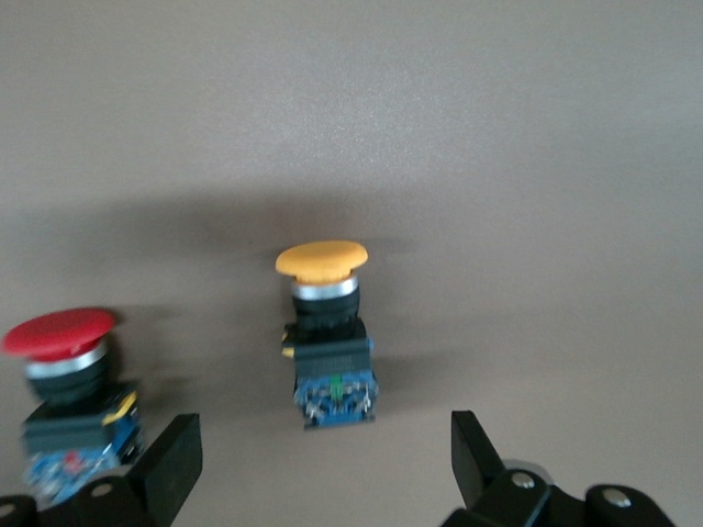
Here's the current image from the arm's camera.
gripper tip distance to the yellow button located at (325, 328)	4.0 centimetres
jaw alignment to the red button located at (68, 389)	10.9 centimetres left, then 0.6 centimetres up
sensor-to-red button located at (68, 389) distance	17.7 centimetres
